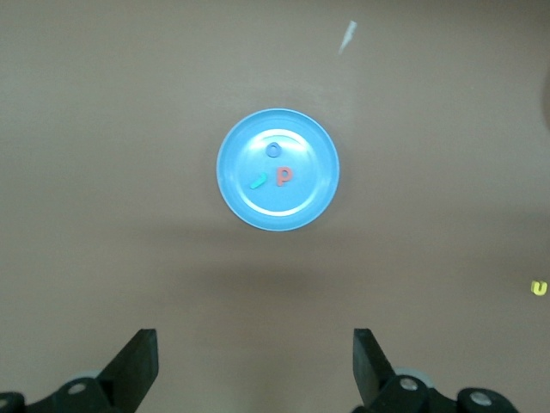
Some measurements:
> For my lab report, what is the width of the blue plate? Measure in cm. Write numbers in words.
twenty centimetres
